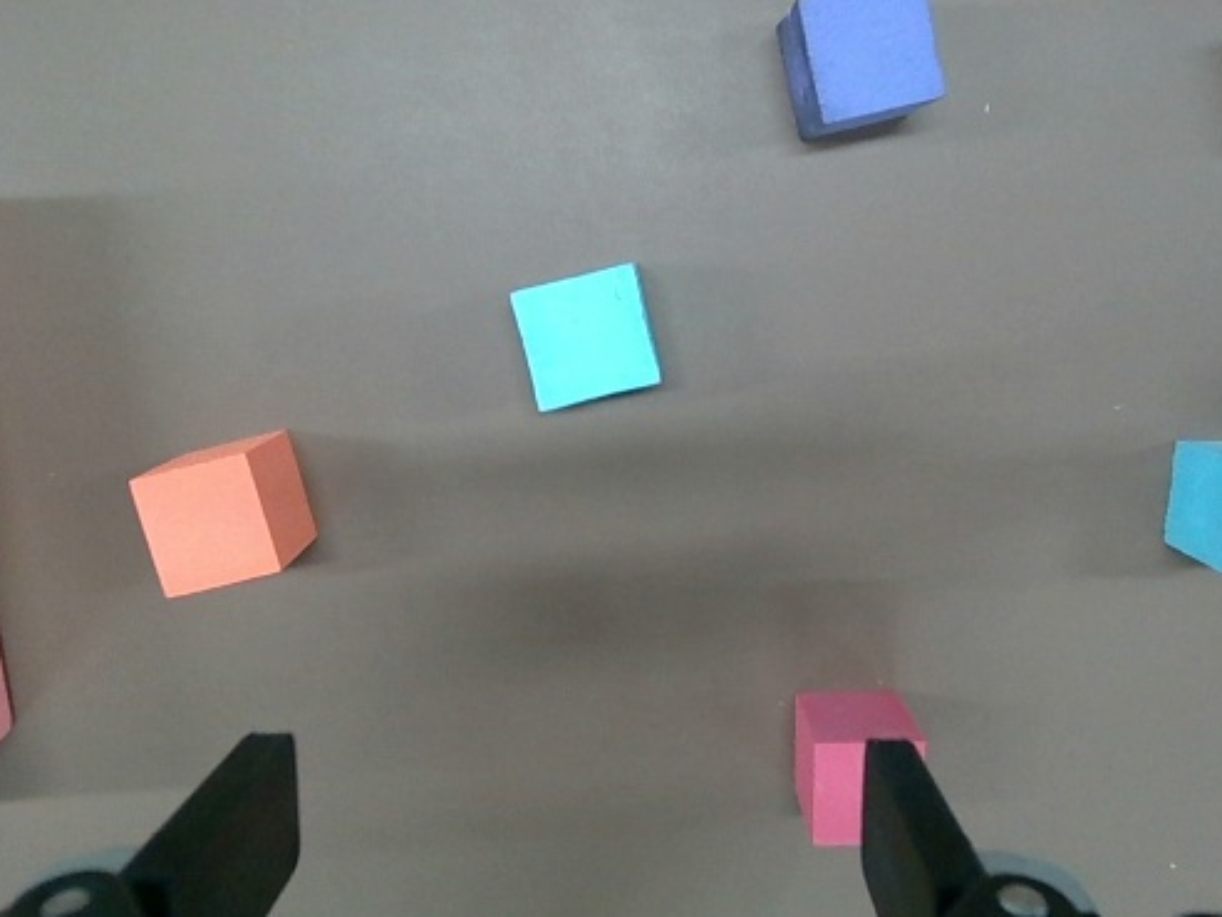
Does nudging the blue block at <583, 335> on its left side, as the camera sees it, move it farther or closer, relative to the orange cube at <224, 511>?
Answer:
Farther.
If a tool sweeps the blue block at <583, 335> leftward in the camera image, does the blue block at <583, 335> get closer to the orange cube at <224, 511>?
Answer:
Yes.
